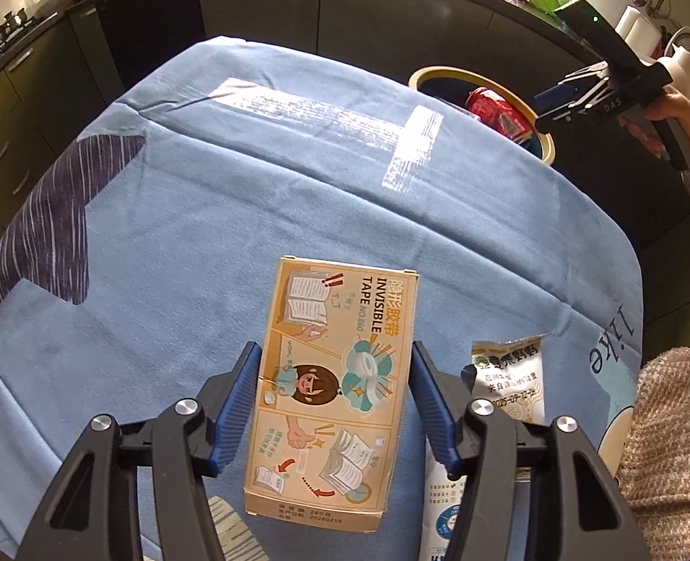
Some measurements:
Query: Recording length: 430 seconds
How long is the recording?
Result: 430 seconds
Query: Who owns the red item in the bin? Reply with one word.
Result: Unknown
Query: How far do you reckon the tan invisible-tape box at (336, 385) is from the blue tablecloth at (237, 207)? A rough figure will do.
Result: Approx. 13 centimeters
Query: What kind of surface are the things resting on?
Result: They are on a table covered with a blue cloth.
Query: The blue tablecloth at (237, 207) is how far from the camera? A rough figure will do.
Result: Approx. 18 centimeters
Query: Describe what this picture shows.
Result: A gripper's two jaws are on either side of a tan illustrated box, with packets nearby and a person's hand with another gripper over a bin at the upper right.
